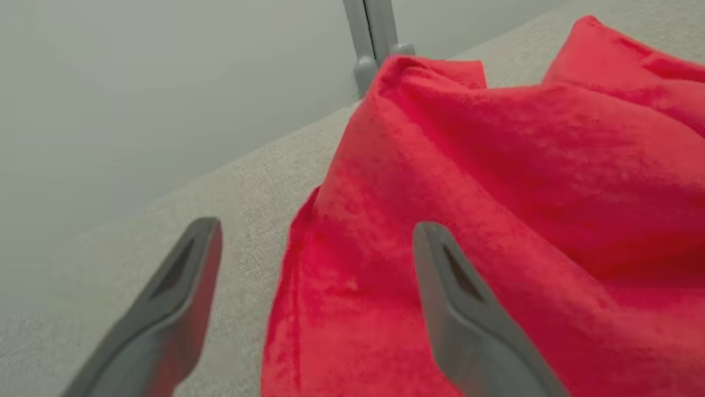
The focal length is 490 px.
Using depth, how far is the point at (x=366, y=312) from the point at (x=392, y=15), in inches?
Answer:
~24.4 in
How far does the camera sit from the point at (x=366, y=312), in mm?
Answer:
~234 mm
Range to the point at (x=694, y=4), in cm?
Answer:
~42.3 cm
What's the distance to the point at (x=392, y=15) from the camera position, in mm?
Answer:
~754 mm
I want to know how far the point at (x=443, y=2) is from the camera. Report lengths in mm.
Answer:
~783 mm
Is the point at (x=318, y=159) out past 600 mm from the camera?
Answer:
No
